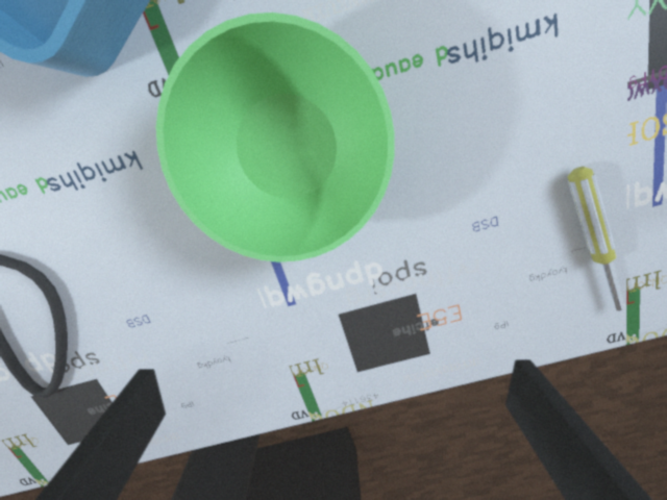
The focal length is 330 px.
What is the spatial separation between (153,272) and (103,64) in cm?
11.4

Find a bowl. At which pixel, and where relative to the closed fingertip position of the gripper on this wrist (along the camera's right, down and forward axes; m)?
[275, 136], offset (-0.032, -0.102, 0.077)

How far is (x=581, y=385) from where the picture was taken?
1413 millimetres

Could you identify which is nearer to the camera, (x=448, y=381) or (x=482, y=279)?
(x=482, y=279)

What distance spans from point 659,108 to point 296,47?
0.197 m

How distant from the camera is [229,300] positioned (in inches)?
8.34

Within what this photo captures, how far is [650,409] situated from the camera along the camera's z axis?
146.4 centimetres

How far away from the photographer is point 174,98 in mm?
139

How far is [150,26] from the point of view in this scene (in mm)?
161

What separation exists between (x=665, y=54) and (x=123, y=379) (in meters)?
0.379

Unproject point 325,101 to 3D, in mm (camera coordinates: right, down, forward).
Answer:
(-4, -76, 166)

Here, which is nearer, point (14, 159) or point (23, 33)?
point (23, 33)

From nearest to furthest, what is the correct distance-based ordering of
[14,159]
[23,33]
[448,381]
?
[23,33] → [14,159] → [448,381]

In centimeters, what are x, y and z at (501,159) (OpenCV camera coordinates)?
(9.5, -5.1, 18.5)

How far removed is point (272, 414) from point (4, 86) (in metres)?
0.253

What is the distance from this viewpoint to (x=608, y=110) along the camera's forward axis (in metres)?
0.177

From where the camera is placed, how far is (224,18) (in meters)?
0.161

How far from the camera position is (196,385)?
0.234 m

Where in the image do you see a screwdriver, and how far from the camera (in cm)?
(594,222), 18.6 cm
